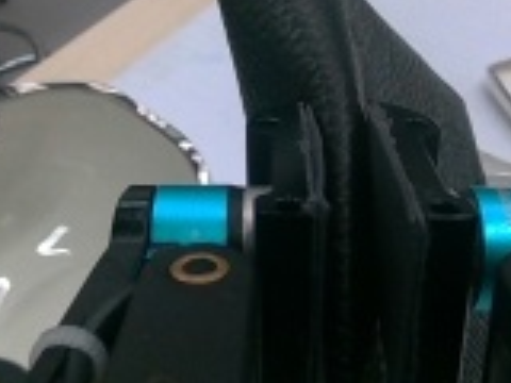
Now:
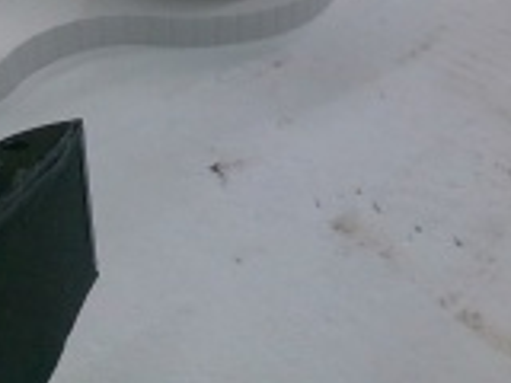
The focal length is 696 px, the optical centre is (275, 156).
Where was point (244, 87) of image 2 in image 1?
out of view
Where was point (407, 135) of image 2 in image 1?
out of view
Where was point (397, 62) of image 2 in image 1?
out of view
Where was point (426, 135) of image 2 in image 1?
out of view
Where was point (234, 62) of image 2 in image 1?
out of view
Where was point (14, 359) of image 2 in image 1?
on the gripper
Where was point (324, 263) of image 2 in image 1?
out of view
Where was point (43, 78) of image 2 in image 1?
out of view
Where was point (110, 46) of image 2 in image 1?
out of view
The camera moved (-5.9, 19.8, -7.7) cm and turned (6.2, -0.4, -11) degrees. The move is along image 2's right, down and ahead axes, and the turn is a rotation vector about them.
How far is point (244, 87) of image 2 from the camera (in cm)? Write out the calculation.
Same point in image 1: out of view, so can't triangulate
Depth ≈ 29.7 cm
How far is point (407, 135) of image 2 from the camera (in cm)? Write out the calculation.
Same point in image 1: out of view, so can't triangulate
Depth ≈ 28.0 cm
